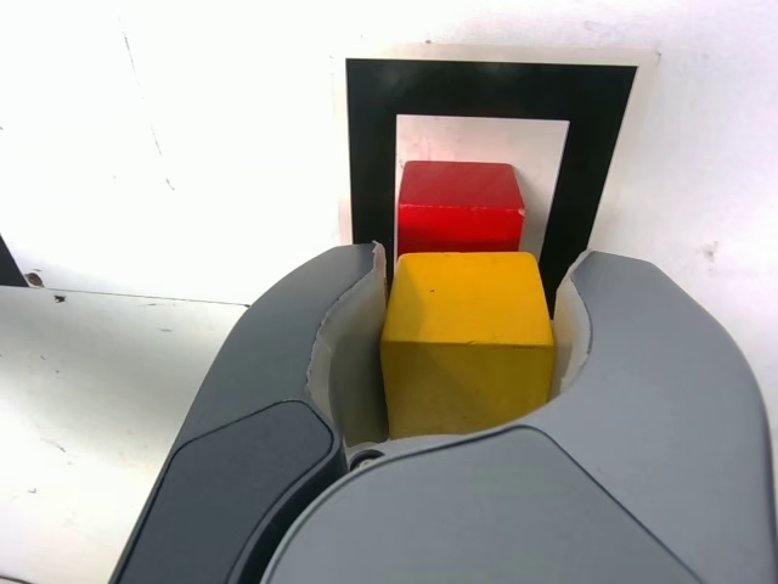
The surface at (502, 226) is 3.9 centimetres above the tabletop.
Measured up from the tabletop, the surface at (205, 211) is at 0.0 centimetres.
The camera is 17.7 centimetres above the tabletop.
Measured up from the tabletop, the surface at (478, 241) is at 3.9 centimetres.
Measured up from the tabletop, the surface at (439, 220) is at 3.8 centimetres.
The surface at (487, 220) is 3.9 centimetres above the tabletop.
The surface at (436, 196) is 3.1 centimetres above the tabletop.
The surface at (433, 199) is 3.4 centimetres above the tabletop.
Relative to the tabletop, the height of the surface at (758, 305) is 0.0 centimetres.
